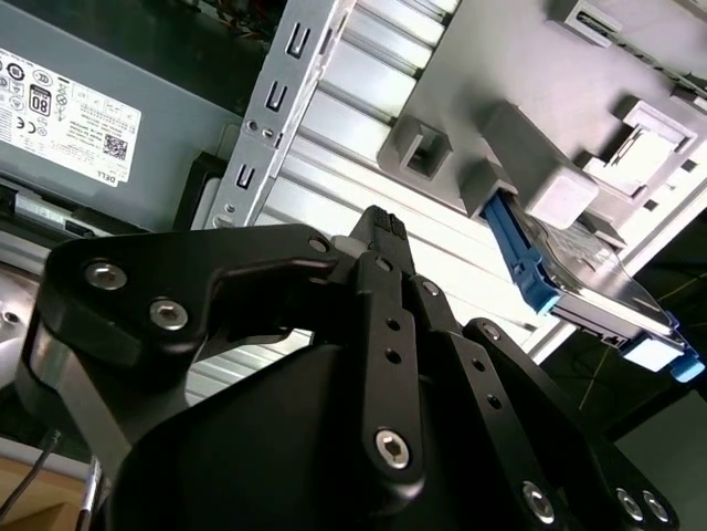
> In this picture, how far from the camera is the holder at (x=519, y=66)? Give it in centimeters.
Approx. 31.1 centimetres.
> Work out how far the disk at (x=602, y=293) is from the camera's viewpoint. Give it in centimeters.
Approx. 25.0 centimetres.
> Compare the depth of the spot at (x=405, y=340) and the spot at (x=621, y=122). Which is farther?
The spot at (x=621, y=122).
> Could you estimate how far the spot at (x=534, y=337) is from the camera? Give it in centimeters.
Approx. 46.1 centimetres.
> What depth does the camera see the spot at (x=554, y=94) at? Give it in centimeters.
Approx. 32.0 centimetres.
> Camera-to-spot at (x=698, y=207) range? Give it in centimeters.
Approx. 37.2 centimetres.
> Give the depth of the spot at (x=535, y=509) relative to the camera. Give it in centimeters.
Approx. 6.5 centimetres.
> i need the depth for the spot at (x=31, y=505)
Give it in centimeters.
Approx. 93.9 centimetres.
